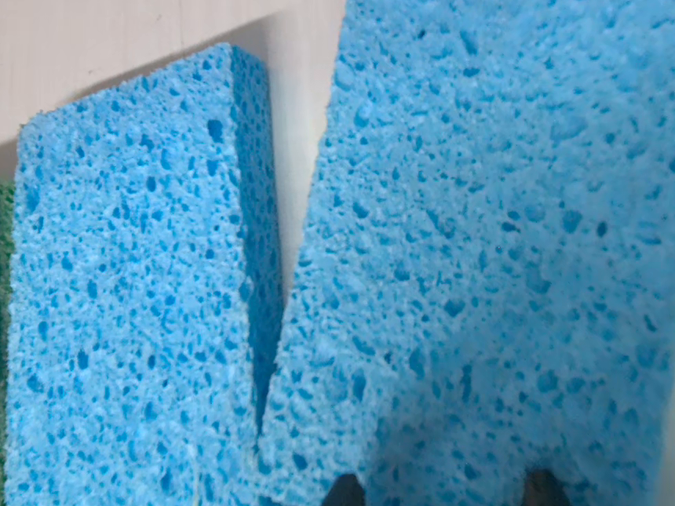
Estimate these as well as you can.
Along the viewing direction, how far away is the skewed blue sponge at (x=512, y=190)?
roughly 98 mm
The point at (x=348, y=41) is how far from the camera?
roughly 118 mm
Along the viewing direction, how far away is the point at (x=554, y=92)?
roughly 95 mm
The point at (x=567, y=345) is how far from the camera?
roughly 91 mm
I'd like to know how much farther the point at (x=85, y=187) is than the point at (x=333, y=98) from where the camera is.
roughly 45 mm
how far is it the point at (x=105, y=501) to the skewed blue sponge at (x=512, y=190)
roughly 122 mm
